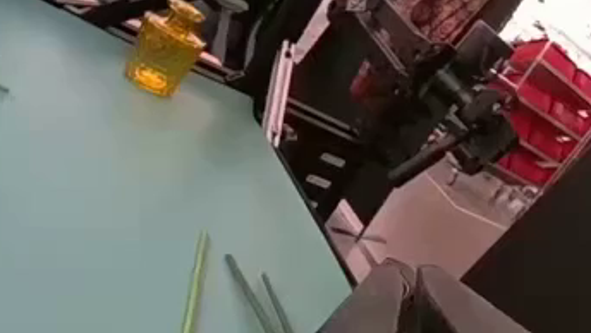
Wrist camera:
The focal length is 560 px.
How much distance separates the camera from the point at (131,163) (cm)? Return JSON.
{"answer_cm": 50.5}
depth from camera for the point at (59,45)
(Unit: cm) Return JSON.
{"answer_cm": 63.7}
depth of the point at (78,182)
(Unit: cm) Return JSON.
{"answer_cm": 44.1}
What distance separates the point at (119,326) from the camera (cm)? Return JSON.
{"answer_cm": 33.7}
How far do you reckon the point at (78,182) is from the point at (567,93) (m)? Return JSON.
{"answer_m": 3.023}
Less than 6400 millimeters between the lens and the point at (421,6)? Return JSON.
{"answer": true}
